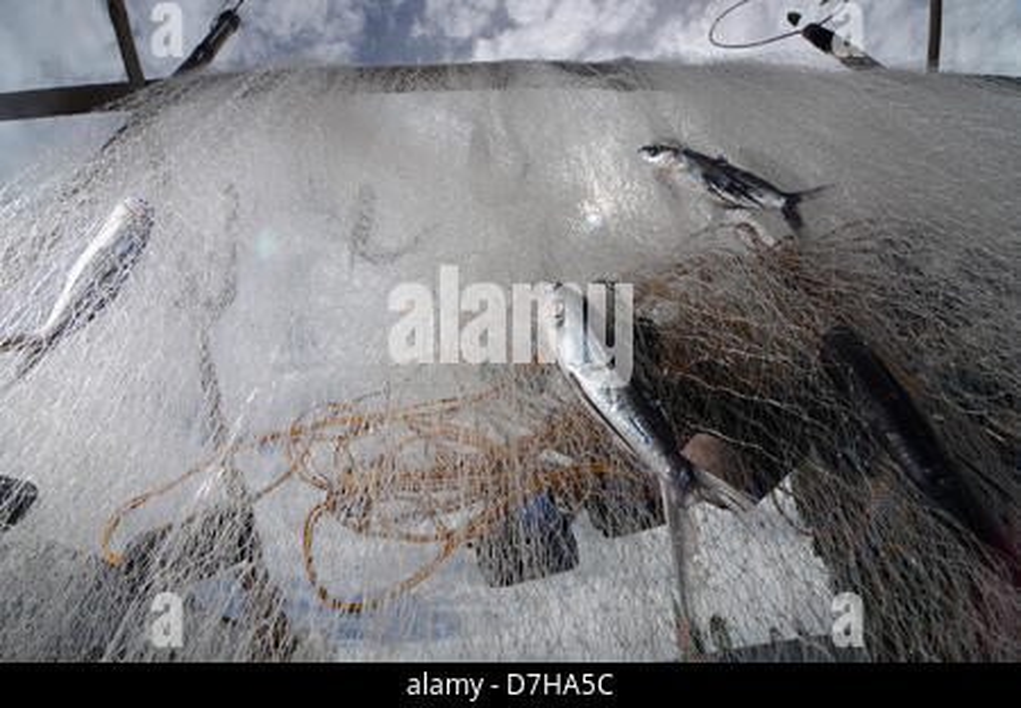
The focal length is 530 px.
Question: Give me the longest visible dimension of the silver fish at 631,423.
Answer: Measured end to end, the silver fish at 631,423 is approximately 0.230 metres.

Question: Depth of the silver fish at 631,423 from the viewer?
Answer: The silver fish at 631,423 sits 0.328 metres from the camera.

